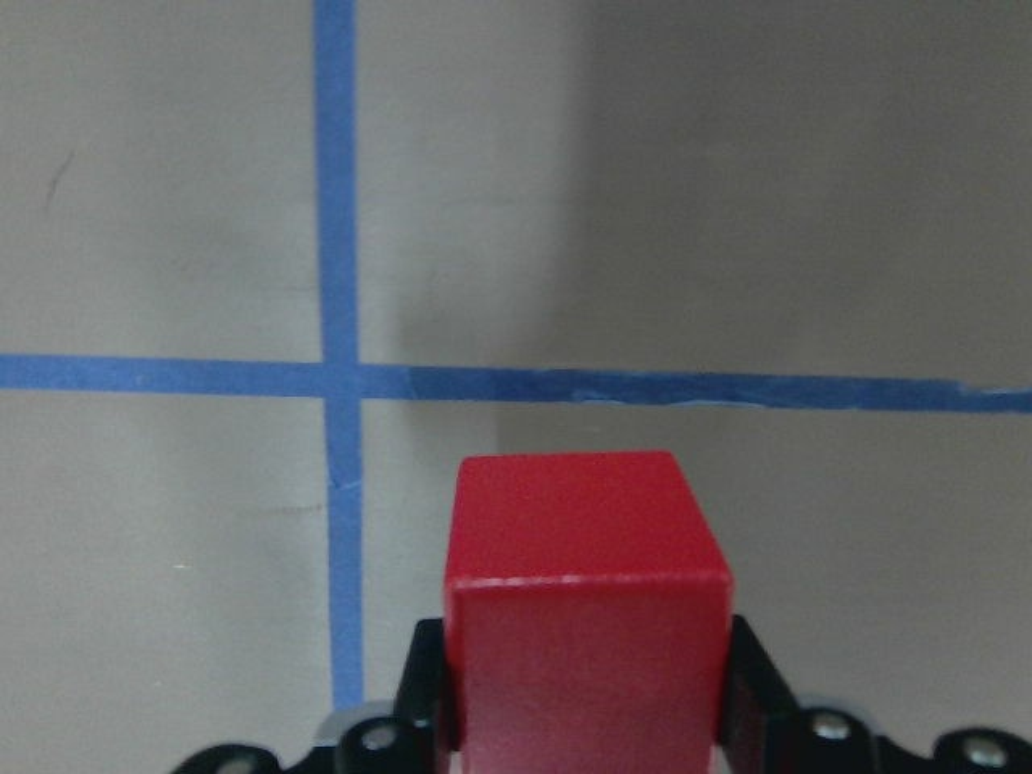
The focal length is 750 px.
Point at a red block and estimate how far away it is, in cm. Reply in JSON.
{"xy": [589, 576], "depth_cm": 12.9}
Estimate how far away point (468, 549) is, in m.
0.138
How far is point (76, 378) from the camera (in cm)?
20.8
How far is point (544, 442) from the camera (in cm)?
21.9
